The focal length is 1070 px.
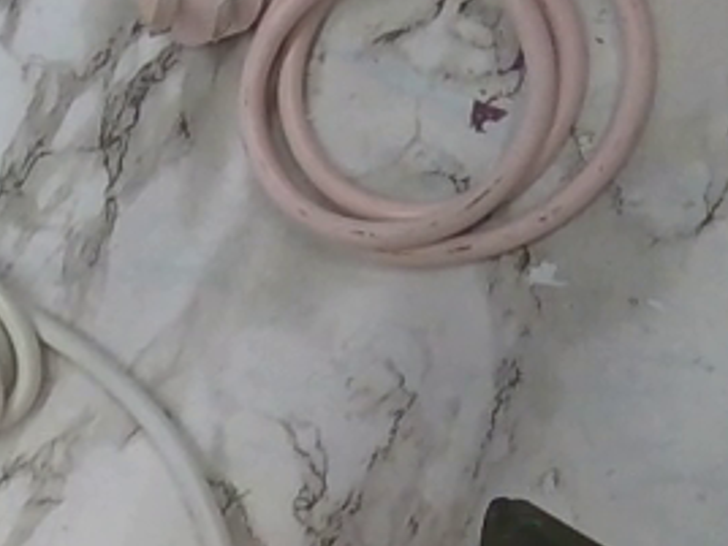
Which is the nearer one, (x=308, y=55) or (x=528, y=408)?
(x=528, y=408)

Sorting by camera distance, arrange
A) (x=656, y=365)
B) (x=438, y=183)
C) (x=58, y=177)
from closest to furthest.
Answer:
1. (x=656, y=365)
2. (x=438, y=183)
3. (x=58, y=177)

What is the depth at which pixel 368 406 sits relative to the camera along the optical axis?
28.4 centimetres

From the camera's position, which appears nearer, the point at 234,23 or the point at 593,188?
the point at 593,188

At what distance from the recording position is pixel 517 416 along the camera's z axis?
27.5 centimetres

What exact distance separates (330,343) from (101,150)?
0.09 metres

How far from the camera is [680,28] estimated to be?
11.30 inches

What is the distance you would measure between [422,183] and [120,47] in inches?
4.07

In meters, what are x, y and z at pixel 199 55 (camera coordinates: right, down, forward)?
(-0.049, -0.063, 0.316)

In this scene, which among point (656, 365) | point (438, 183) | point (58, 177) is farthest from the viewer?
point (58, 177)

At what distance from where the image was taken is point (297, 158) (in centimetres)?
30.0

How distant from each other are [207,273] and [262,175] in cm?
3.1

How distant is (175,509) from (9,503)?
5.4 cm

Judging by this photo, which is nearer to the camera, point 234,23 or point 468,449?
point 468,449

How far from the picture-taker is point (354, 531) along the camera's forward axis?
0.28 metres

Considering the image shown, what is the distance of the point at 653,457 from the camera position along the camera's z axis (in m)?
0.27

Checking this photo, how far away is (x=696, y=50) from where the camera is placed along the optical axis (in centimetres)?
28.5

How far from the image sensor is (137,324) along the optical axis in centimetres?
30.3

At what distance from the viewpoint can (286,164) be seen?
0.994ft

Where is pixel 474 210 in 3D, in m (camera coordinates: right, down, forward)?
(0.027, -0.015, 0.277)

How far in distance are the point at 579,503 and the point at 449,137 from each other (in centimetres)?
10.1

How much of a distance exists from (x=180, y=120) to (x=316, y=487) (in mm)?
114

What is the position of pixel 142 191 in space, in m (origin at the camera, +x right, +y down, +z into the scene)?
(-0.065, -0.024, 0.311)
